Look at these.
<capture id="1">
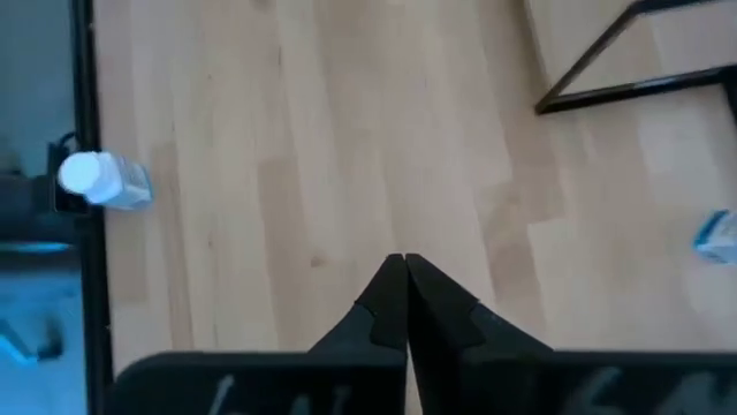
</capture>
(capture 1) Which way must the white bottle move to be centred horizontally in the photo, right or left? right
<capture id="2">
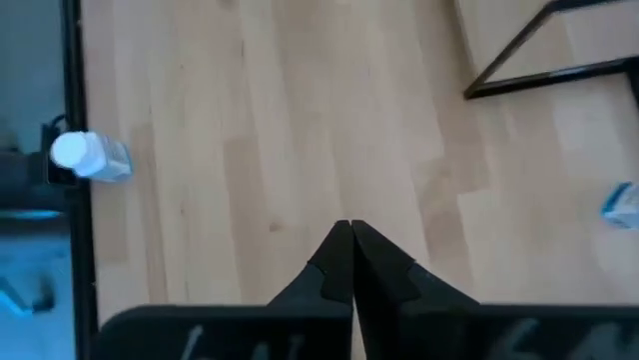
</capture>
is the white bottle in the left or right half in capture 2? left
